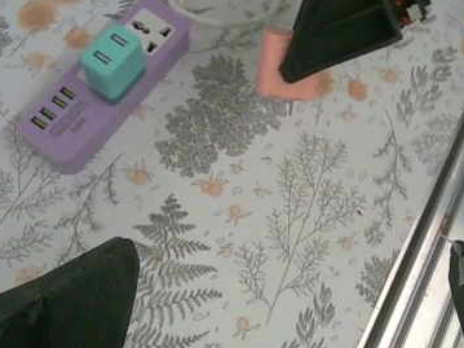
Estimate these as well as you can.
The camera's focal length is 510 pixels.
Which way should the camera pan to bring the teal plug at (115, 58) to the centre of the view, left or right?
left

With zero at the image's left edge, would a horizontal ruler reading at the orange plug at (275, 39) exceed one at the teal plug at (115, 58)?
yes

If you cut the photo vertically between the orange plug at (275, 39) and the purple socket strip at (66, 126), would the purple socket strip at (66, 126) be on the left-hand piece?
yes

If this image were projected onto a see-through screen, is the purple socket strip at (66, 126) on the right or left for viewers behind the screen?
right

